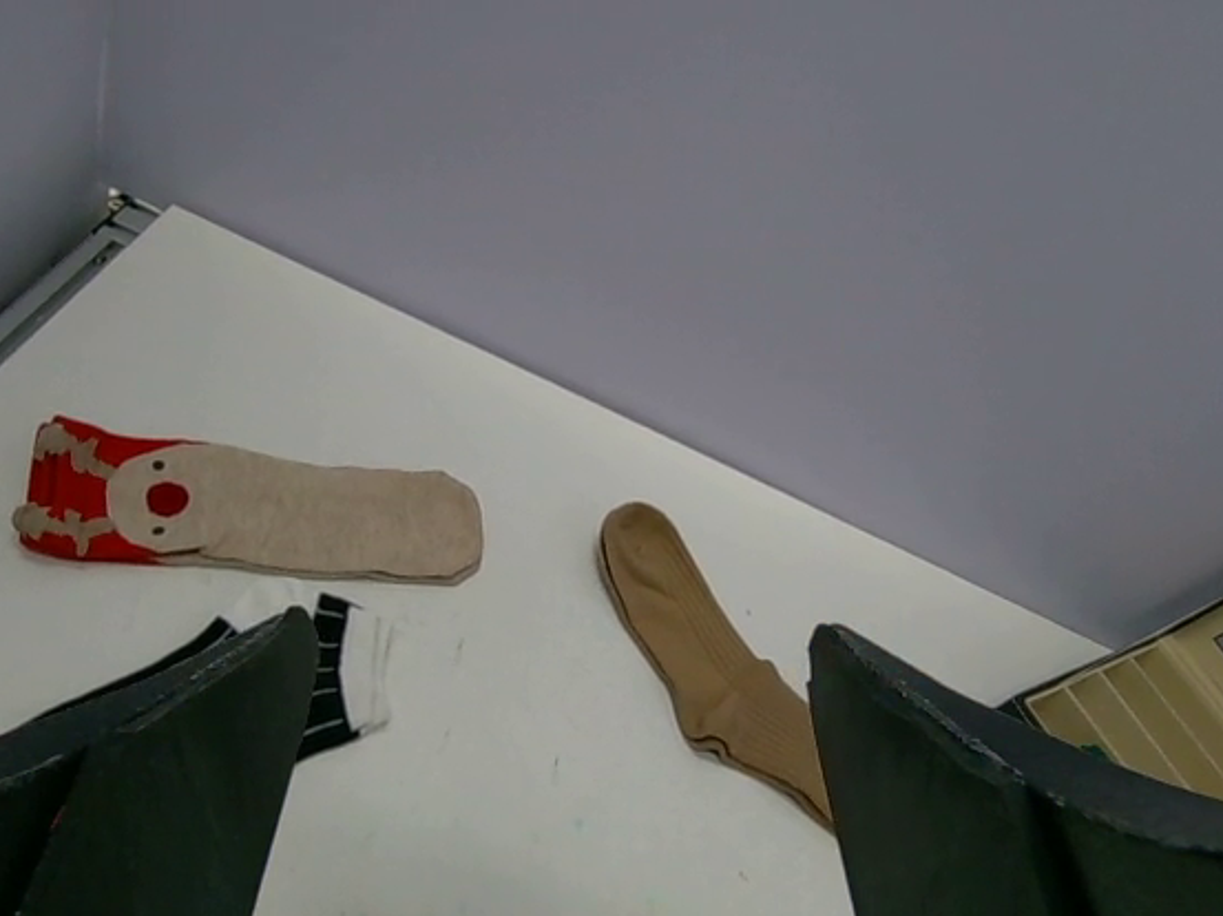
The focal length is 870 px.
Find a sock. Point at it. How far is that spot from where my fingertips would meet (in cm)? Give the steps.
Where the fingertips would meet: pixel (559, 639), depth ≈ 14.9 cm
Sock: pixel (127, 498), depth ≈ 45.5 cm
Ahead = object depth - fingertip depth = 45.5 - 14.9 = 30.6 cm
Right of the fingertips ≈ -24.1 cm
Down from the fingertips ≈ -3.8 cm
Total distance = √(ahead² + right² + down²) = √(30.6² + (-24.1)² + (-3.8)²) = 39.1 cm
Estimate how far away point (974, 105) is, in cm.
50.1
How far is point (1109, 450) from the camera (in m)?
0.655
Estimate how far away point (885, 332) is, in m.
0.614
